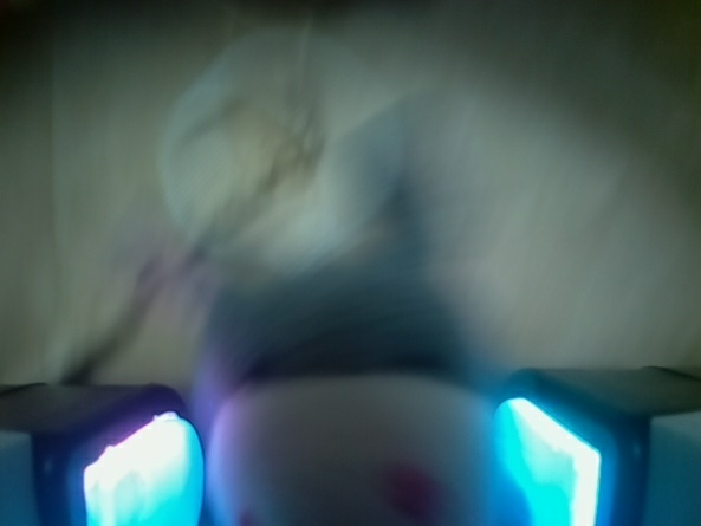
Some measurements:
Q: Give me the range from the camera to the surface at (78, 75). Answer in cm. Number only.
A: 7.5
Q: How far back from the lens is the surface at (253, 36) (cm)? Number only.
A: 7.9
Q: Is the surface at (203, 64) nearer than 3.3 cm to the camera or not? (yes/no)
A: no
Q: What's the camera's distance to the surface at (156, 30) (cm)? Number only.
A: 7.7
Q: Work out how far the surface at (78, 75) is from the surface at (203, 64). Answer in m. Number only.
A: 0.027
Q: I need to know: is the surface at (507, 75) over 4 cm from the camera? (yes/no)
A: yes
